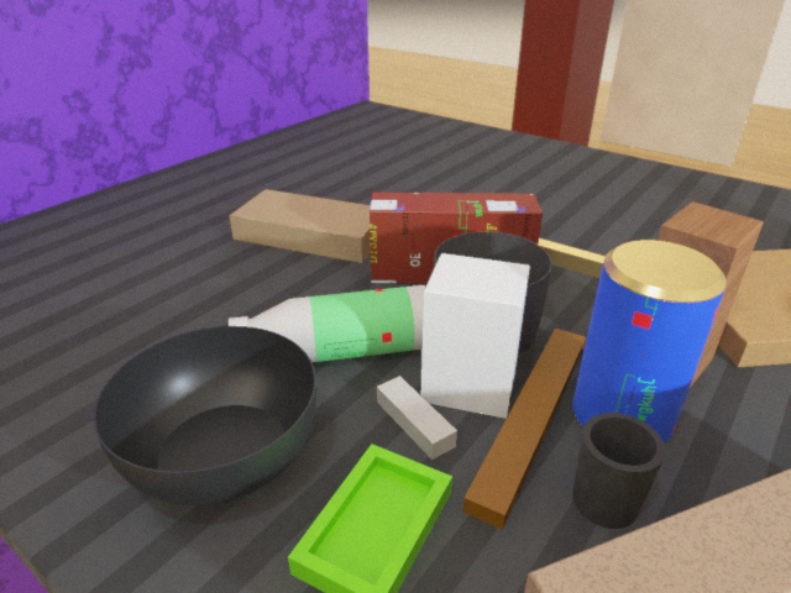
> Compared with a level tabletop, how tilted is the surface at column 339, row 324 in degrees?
approximately 50 degrees
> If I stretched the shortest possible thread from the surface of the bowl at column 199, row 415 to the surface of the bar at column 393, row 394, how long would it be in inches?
approximately 2.1 inches
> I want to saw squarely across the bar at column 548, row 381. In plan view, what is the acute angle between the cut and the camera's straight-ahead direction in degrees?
approximately 62 degrees
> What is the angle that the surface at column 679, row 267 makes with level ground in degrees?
approximately 0 degrees
